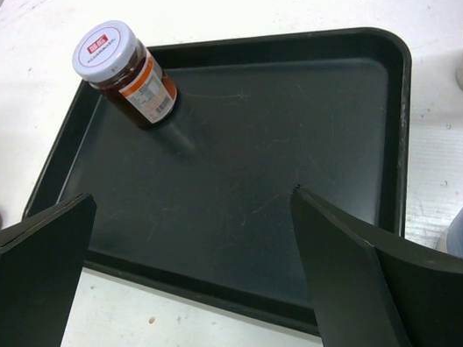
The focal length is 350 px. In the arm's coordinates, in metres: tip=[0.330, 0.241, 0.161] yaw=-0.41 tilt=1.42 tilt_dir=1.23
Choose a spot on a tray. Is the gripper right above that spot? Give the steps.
Tray: pixel (278, 111)
Spot straight below the gripper: (272, 264)
Offset right in the image ≈ 0.022 m
Offset up in the image ≈ 0.132 m
Image right, in the arm's axes = (cos(yaw), sin(yaw)) = (cos(-0.41), sin(-0.41)) = (0.917, -0.399)
Image up, in the arm's axes = (-sin(yaw), cos(yaw)) = (0.399, 0.917)
Move = offset right × image right + offset up × image up = 0.022 × (0.917, -0.399) + 0.132 × (0.399, 0.917) = (0.073, 0.112) m
New position = tip + move = (0.330, 0.241) + (0.073, 0.112) = (0.403, 0.353) m
Length of the move = √(0.073² + 0.112²) = 0.134 m
Lined up (within 0.02 m)? 0.134 ≥ 0.02, so no
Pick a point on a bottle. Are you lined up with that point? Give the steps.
Bottle: pixel (112, 60)
Spot straight below the gripper: (272, 264)
Offset right in the image ≈ -0.091 m
Offset up in the image ≈ 0.154 m
Image right, in the arm's axes = (cos(yaw), sin(yaw)) = (cos(-0.41), sin(-0.41)) = (0.917, -0.399)
Image up, in the arm's axes = (-sin(yaw), cos(yaw)) = (0.399, 0.917)
Move = offset right × image right + offset up × image up = -0.091 × (0.917, -0.399) + 0.154 × (0.399, 0.917) = (-0.022, 0.178) m
New position = tip + move = (0.330, 0.241) + (-0.022, 0.178) = (0.308, 0.419) m
Length of the move = √((-0.022)² + 0.178²) = 0.179 m
Lined up (within 0.02 m)? 0.179 ≥ 0.02, so no
